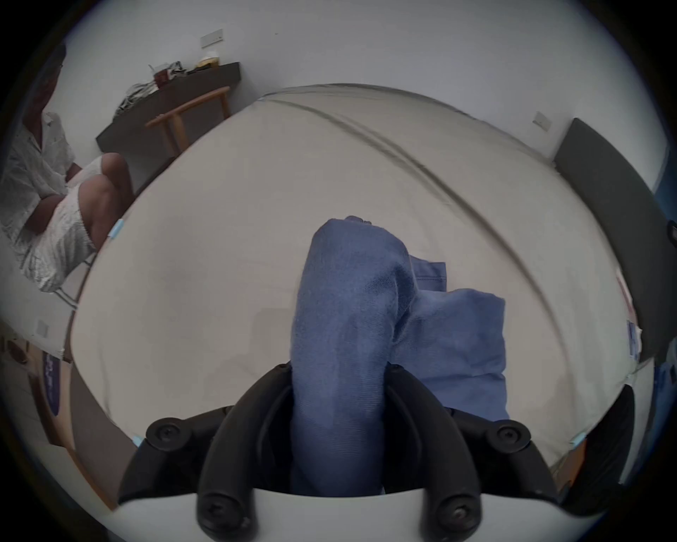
- Please determine how far apart point (182, 297) and point (257, 130) are.
(A) 82.1 centimetres (B) 138.8 centimetres (C) 48.6 centimetres
- C
- Estimate how far from the lens point (183, 172) is.
(A) 11.2 centimetres (B) 19.5 centimetres (C) 34.0 centimetres
- C
- Tell me the distance from the camera to point (226, 260).
(A) 21.8 centimetres (B) 5.0 centimetres (C) 10.4 centimetres
- A
